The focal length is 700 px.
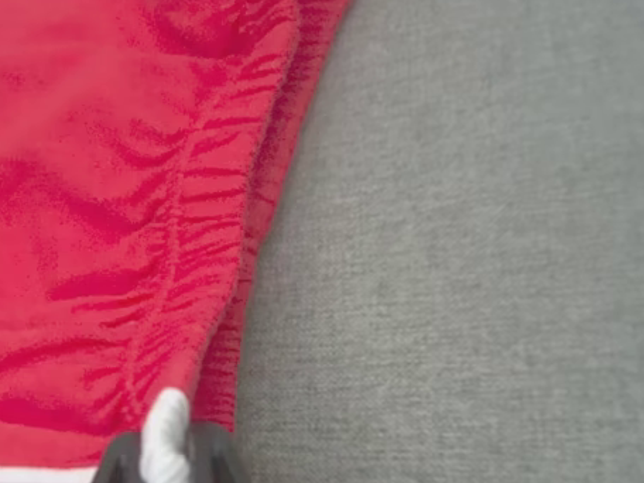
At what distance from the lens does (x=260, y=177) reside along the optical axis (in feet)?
0.53

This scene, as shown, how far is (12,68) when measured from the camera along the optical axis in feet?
0.61

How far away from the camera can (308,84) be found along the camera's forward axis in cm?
17.1

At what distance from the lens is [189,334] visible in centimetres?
13.4

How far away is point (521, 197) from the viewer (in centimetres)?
14.3

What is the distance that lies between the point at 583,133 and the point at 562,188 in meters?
0.01

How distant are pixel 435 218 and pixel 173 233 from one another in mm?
54

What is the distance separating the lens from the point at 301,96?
17.0 centimetres

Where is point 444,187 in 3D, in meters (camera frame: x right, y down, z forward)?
(0.023, -0.010, 0.148)

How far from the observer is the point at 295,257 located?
14.8 centimetres

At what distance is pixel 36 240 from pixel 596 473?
0.12m

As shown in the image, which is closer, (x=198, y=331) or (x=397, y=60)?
(x=198, y=331)

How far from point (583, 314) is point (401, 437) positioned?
0.04 m

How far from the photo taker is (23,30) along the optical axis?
201mm

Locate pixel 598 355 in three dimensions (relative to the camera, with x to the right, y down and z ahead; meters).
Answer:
(0.044, 0.019, 0.124)

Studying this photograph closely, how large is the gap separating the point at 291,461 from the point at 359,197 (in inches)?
2.22

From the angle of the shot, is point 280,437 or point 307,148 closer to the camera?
point 280,437

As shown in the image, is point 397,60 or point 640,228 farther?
point 397,60

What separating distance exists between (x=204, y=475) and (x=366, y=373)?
0.165 feet

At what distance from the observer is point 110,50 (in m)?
0.18

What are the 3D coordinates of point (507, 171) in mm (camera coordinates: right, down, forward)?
(34, -12, 147)
